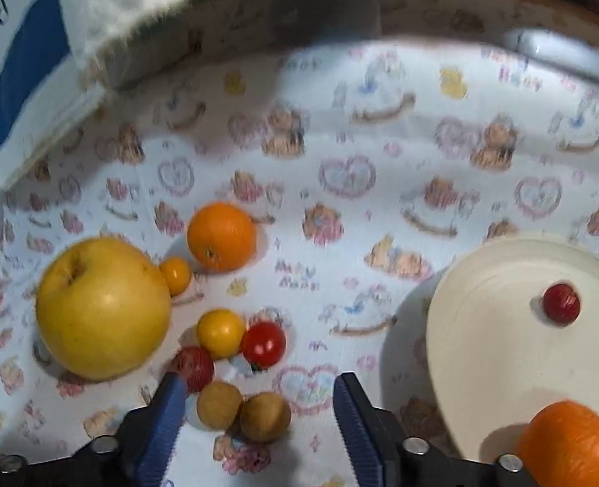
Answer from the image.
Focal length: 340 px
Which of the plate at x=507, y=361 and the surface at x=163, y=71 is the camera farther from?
The surface at x=163, y=71
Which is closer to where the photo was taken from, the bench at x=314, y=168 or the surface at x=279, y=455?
The surface at x=279, y=455
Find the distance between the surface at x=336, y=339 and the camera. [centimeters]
18.9 cm
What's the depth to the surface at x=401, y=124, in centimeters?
18.5 cm
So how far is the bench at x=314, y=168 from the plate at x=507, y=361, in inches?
6.4 in
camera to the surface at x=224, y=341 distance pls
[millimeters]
173 mm
